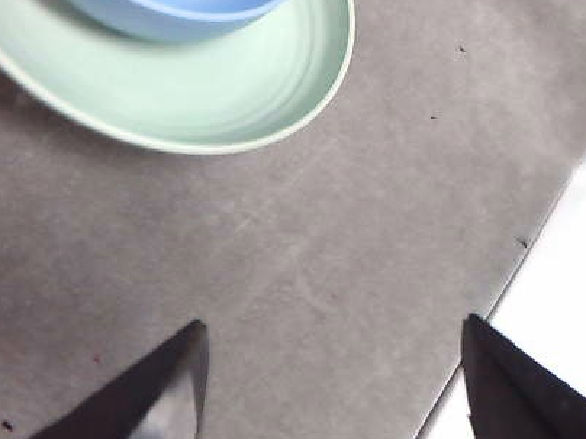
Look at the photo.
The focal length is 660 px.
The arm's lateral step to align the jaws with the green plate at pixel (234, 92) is six centimetres left.
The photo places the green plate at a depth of thirty-eight centimetres.
